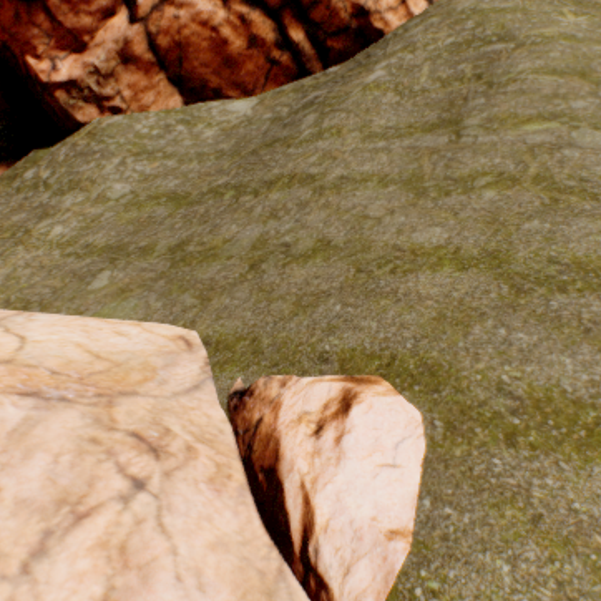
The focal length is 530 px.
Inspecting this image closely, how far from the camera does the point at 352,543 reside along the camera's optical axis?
591 cm

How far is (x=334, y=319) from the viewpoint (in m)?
9.64

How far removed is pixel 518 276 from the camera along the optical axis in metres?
8.93

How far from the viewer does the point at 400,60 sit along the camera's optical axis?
20042 mm

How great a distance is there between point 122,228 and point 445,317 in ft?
43.7

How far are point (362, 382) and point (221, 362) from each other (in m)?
3.25

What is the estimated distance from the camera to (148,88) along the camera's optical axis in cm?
2593

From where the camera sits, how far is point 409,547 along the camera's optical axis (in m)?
5.81

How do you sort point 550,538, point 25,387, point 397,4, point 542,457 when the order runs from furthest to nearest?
point 397,4 > point 25,387 > point 542,457 > point 550,538

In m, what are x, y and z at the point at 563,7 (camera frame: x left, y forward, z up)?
(-10.46, 20.08, 11.66)

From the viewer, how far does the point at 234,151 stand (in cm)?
2085

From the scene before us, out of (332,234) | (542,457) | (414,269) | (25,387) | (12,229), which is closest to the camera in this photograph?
(542,457)

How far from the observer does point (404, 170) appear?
13.7 meters

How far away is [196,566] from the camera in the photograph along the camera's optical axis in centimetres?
602

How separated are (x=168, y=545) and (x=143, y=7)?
25.9 metres

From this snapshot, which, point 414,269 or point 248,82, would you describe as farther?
point 248,82

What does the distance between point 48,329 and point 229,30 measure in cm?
2032

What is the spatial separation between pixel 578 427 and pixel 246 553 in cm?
421

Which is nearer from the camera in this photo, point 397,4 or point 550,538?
point 550,538

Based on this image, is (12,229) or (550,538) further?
(12,229)

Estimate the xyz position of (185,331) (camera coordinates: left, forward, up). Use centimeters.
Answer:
(238, 1118, -60)

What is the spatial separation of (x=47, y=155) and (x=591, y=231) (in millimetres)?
26213

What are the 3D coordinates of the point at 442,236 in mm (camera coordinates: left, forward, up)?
(-2897, 10653, 1324)
